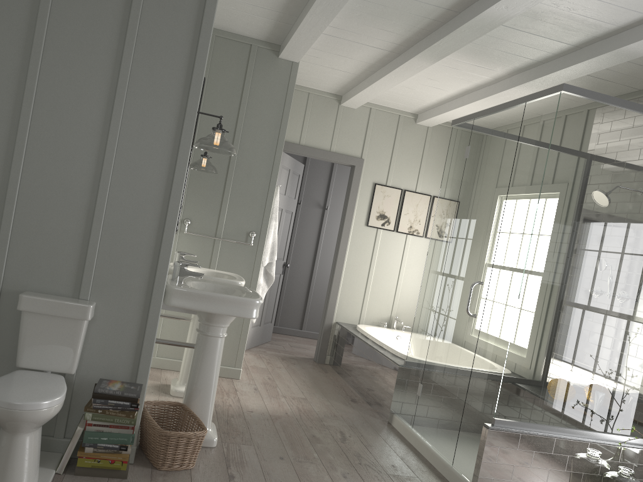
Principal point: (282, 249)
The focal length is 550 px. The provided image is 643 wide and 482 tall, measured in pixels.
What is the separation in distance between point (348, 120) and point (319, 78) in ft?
2.14

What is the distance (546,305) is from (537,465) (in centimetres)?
89

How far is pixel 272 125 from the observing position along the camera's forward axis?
458 centimetres

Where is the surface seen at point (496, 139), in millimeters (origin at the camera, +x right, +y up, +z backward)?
(1370, 709, -3555)

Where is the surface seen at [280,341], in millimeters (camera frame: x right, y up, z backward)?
(-21, -1098, -6617)

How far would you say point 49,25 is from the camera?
259cm

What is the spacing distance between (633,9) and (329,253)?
462cm

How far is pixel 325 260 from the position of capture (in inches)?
282

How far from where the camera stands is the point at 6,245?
2.61 metres

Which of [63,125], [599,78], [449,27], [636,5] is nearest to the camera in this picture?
[63,125]

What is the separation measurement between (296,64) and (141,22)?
2.11 metres

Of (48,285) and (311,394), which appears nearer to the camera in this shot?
(48,285)

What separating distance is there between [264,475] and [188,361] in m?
1.24

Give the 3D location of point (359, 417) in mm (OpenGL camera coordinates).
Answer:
(588, -1288, -4255)

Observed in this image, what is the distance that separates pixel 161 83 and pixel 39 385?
150cm

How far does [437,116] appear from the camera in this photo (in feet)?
17.8

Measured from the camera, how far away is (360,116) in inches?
227

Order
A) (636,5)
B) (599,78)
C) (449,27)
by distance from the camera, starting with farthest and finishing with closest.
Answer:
(599,78)
(449,27)
(636,5)

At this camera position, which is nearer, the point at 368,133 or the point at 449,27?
the point at 449,27

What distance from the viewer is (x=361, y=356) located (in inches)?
197

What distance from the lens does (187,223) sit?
4461 millimetres

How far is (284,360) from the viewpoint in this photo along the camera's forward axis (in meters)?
5.67

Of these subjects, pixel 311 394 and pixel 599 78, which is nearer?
pixel 599 78
